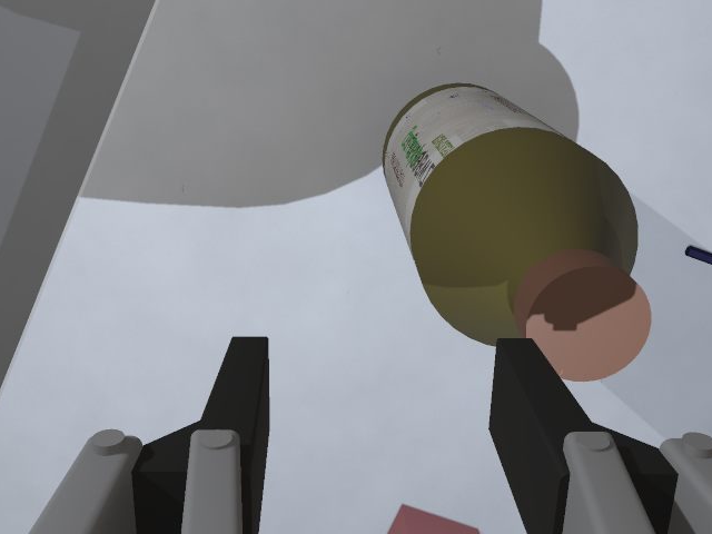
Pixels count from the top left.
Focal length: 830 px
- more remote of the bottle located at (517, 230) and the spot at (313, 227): the spot at (313, 227)
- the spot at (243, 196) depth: 39.0 cm
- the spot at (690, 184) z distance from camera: 39.8 cm
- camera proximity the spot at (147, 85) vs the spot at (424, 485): the spot at (147, 85)
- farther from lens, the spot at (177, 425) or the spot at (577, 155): the spot at (177, 425)
